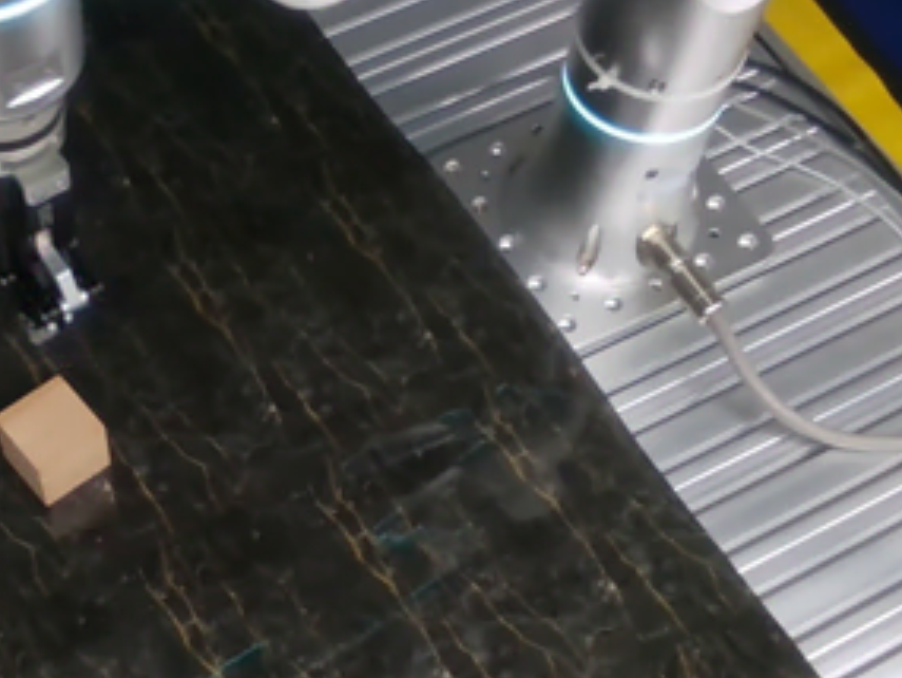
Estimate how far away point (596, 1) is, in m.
1.024
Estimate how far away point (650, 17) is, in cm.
98.5
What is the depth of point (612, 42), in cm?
102.3
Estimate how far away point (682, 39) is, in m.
0.990
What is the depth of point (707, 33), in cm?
98.4
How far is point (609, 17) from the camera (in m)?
1.014
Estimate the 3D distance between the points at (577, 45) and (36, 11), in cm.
50.9
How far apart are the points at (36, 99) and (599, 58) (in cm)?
47.7
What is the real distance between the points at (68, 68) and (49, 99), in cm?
1.9
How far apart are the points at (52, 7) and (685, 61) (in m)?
0.499
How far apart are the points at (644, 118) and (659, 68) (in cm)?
5.0
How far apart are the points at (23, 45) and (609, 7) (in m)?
0.481
